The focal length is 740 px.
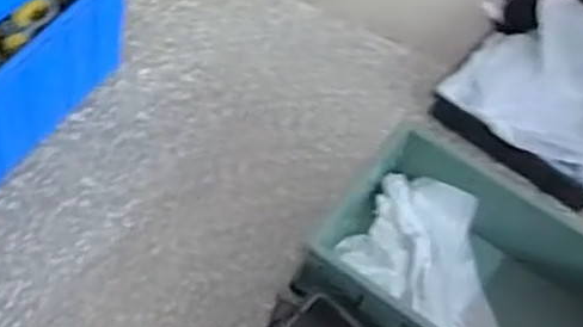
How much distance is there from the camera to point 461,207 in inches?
56.73

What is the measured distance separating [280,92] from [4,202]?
0.709 m

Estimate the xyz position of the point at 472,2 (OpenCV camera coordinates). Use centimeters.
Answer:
(42.4, -38.7, 185.3)

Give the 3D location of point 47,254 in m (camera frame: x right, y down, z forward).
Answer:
(-0.492, 0.187, 1.457)

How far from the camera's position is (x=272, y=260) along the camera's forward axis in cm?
162.2

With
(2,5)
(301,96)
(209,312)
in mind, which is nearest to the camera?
(2,5)

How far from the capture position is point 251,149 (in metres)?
1.751

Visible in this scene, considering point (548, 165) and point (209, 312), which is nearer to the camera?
point (209, 312)

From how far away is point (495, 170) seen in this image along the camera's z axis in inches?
69.64

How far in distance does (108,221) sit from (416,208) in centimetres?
61.5

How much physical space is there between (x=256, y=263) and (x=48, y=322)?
0.456m

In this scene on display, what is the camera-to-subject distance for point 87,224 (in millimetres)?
1518

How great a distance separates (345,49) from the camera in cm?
190.6

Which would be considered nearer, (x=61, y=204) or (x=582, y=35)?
(x=61, y=204)

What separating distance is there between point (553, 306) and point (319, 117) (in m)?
0.682

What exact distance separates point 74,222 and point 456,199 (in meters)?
0.752

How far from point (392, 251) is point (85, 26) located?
0.752 m

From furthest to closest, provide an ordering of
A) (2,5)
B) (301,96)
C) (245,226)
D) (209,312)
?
(301,96), (245,226), (209,312), (2,5)

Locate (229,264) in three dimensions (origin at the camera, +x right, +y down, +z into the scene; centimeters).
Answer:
(-12.8, 20.5, 153.4)

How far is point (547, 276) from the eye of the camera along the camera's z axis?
4.417 feet

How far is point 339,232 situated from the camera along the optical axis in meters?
1.451

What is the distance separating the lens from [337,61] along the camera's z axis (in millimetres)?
1888
